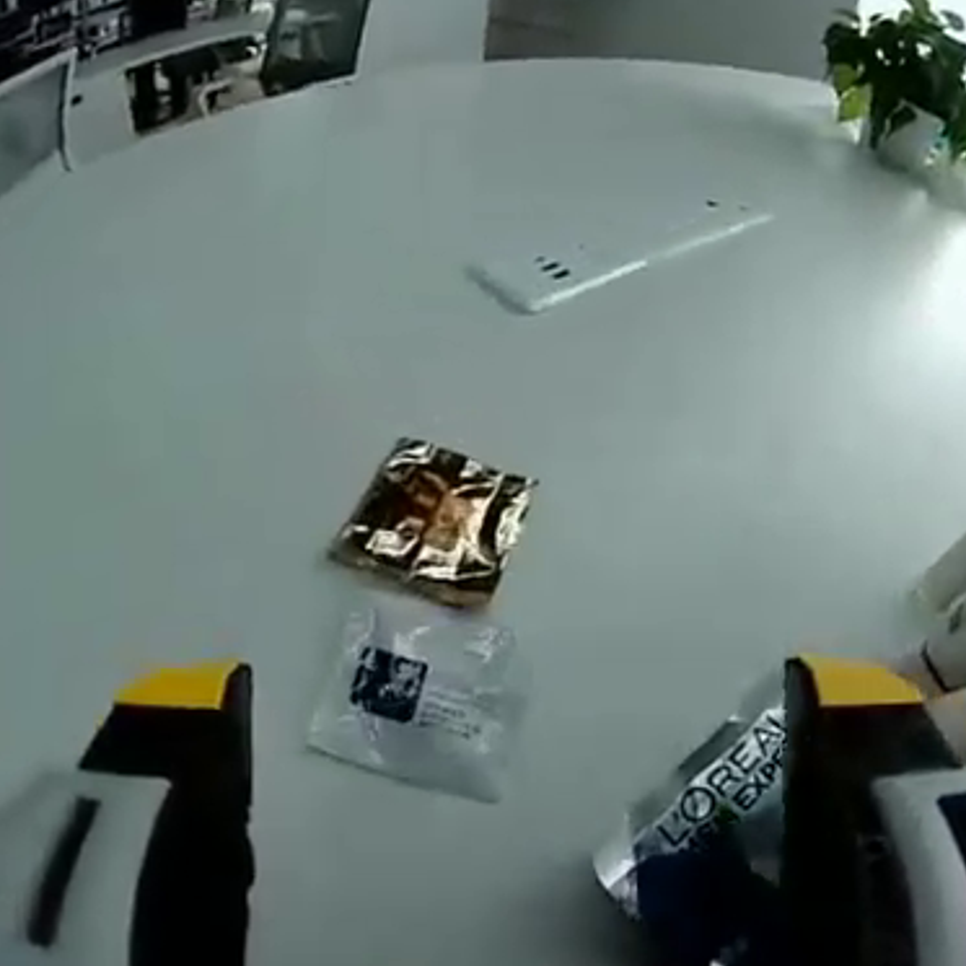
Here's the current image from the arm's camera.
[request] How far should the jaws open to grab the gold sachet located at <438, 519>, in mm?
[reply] Approximately 60 mm.
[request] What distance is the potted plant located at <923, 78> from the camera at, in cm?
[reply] Approximately 56 cm.
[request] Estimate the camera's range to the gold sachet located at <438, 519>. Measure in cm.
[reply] Approximately 20 cm.
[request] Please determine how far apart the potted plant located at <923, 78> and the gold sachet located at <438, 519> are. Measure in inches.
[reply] Approximately 37 in.
